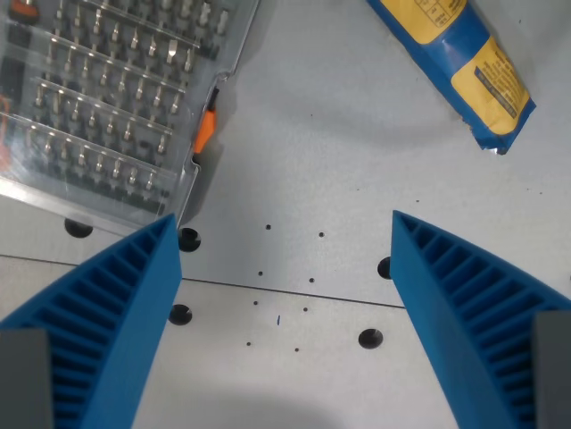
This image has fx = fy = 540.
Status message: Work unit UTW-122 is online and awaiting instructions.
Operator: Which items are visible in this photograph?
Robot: The photograph shows a clear case of metal bits, a blue and yellow packet, and two blue gripper fingers above a pale surface with holes.
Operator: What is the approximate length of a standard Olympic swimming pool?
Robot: 50 metres
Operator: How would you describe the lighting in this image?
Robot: The lighting is soft and fairly even, with faint shadows on the surface.
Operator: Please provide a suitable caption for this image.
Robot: A robotic gripper is positioned over a pale work surface between a transparent bit case and a colourful wrapper.
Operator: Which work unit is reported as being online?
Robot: UTW-122
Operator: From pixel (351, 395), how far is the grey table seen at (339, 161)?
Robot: Roughly 0.192 meters in a straight line.
